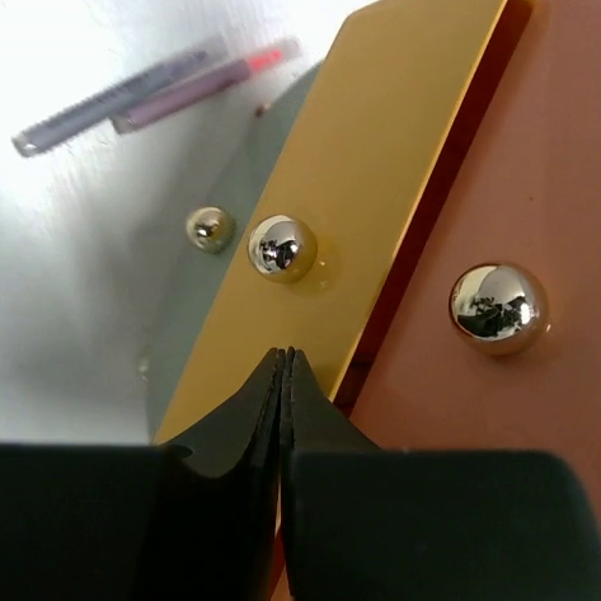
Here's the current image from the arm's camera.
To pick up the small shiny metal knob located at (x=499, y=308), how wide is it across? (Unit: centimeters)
2.2
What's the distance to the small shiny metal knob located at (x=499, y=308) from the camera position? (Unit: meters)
0.113
